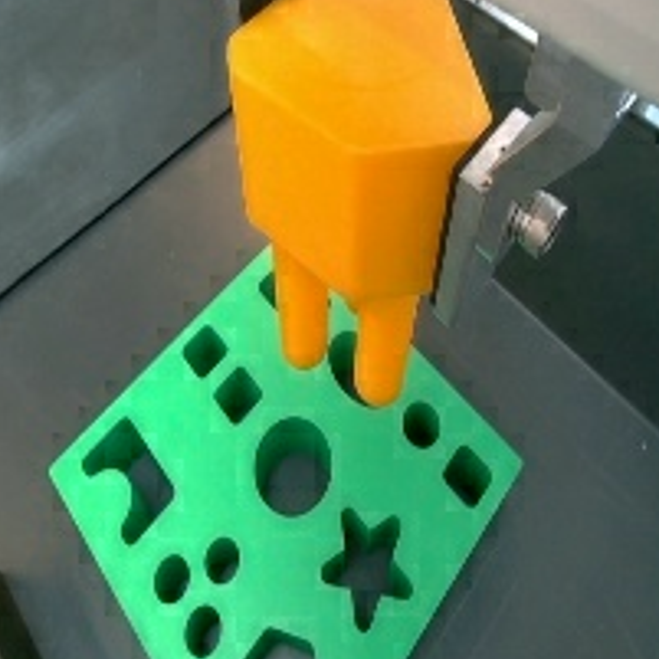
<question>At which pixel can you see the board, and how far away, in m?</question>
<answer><234, 457>, 0.35 meters</answer>
